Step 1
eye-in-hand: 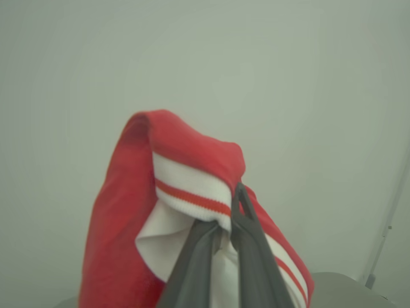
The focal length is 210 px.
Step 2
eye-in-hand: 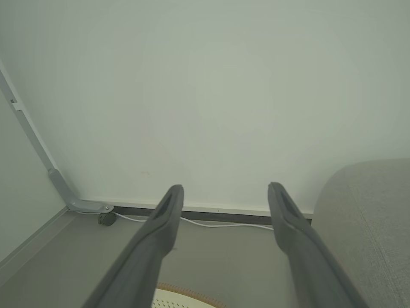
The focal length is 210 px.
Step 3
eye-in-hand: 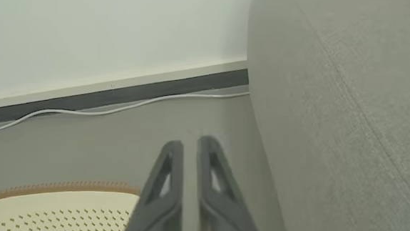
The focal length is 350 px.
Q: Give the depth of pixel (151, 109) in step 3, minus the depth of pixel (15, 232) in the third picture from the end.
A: 0.268m
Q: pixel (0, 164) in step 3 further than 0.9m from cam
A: no
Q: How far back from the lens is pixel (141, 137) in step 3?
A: approx. 0.736m
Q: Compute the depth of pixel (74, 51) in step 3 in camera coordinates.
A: approx. 0.733m
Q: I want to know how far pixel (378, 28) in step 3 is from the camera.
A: approx. 0.287m
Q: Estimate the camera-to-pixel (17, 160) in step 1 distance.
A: approx. 0.513m
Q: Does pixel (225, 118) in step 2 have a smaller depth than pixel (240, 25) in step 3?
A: yes
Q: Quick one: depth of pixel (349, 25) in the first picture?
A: approx. 0.660m
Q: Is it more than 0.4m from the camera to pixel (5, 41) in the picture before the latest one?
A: yes
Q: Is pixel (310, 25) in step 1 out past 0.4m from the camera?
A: yes
